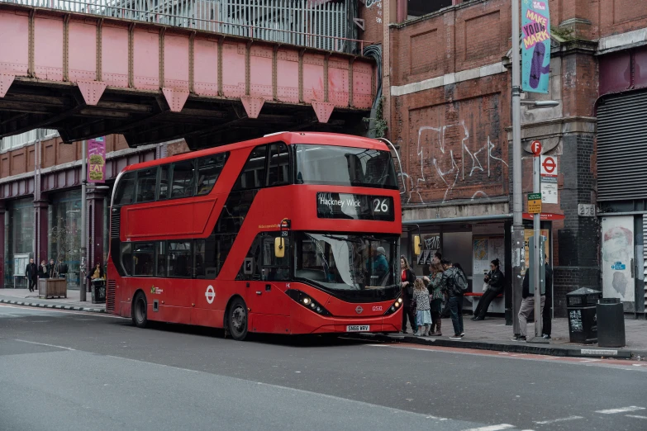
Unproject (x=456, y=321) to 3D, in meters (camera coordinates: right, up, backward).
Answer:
(2.76, -2.20, -17.69)

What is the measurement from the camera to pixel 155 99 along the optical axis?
2486cm

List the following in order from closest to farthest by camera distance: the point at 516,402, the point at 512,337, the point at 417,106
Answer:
the point at 516,402 < the point at 512,337 < the point at 417,106

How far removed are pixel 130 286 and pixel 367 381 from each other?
1326 centimetres

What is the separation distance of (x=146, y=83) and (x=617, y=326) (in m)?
14.4

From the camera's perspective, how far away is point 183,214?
2050 centimetres

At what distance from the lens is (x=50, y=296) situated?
38.4m

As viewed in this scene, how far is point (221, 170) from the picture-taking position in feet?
62.8

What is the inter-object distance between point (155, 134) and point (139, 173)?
9.04 m

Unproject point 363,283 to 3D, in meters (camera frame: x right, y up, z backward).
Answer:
(0.82, -1.37, -17.16)

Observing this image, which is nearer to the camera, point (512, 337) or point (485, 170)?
point (512, 337)

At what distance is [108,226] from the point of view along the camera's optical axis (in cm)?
4284

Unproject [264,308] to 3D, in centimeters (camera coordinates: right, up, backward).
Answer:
(-121, -192, -1762)

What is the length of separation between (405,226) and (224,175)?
793 cm

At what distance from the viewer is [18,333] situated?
19.9 metres

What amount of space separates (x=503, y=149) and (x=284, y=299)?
9.64 metres

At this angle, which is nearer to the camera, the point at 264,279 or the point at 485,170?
the point at 264,279

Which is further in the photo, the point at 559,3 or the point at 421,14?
the point at 421,14

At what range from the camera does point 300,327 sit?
1670 centimetres

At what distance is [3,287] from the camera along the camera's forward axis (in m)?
52.2

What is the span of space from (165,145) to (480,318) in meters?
18.9

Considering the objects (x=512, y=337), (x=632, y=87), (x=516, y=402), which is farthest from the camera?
(x=632, y=87)

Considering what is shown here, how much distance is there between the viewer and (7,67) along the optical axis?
69.8ft
